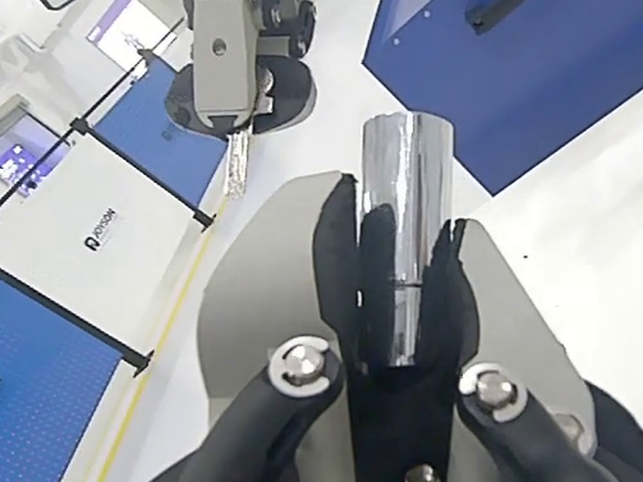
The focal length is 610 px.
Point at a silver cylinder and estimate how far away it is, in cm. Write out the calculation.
Location: (404, 154)
Edge pixels: (406, 113), (406, 367)
Span in pixels = 367 − 113 = 254 px
Actual span ≈ 5.2 cm
Distance = focal length × actual span / span in pixels = 610 × 5.2 / 254 = 12.5 cm
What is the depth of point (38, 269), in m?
3.434
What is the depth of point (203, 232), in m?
4.684
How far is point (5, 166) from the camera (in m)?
5.014
